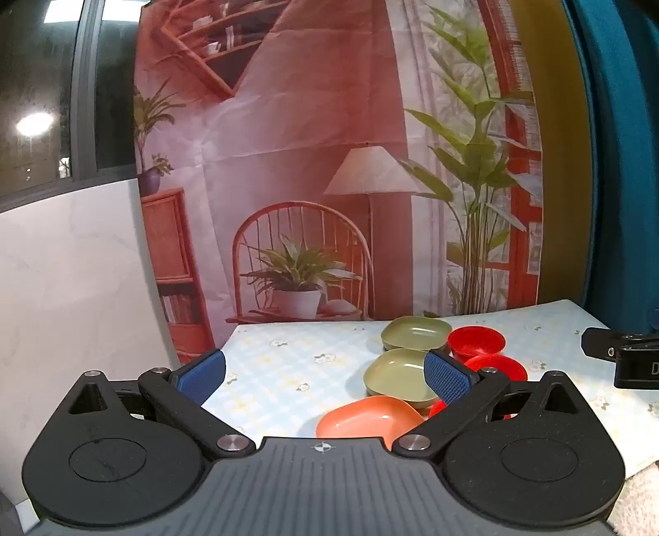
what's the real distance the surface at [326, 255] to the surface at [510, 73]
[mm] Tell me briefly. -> About 721 mm.
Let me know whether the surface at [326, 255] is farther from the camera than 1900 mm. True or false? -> False
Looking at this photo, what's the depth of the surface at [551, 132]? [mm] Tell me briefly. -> The camera is 596 mm from the surface at [551, 132].
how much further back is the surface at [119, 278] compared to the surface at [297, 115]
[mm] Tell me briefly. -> by 170 mm
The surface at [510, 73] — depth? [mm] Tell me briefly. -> Its depth is about 568 mm.
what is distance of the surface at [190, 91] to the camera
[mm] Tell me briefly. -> About 684 mm.
